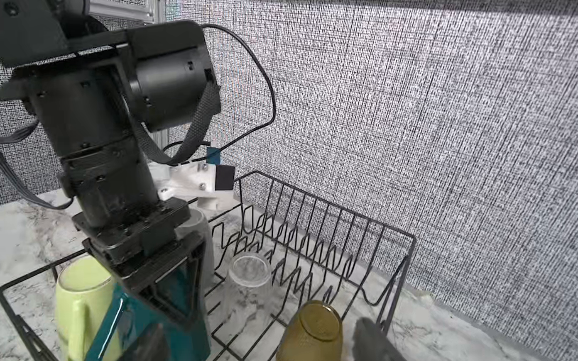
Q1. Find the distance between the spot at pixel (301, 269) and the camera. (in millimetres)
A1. Roughly 549 mm from the viewpoint.

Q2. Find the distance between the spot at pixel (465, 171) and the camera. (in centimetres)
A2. Depth: 47.3 cm.

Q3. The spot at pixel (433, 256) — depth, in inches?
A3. It's roughly 21.1 in from the lens.

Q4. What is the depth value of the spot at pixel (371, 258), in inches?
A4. Roughly 22.6 in from the viewpoint.

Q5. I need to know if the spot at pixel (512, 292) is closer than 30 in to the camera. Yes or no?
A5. yes

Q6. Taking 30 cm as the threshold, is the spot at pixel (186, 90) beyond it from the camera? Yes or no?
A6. no

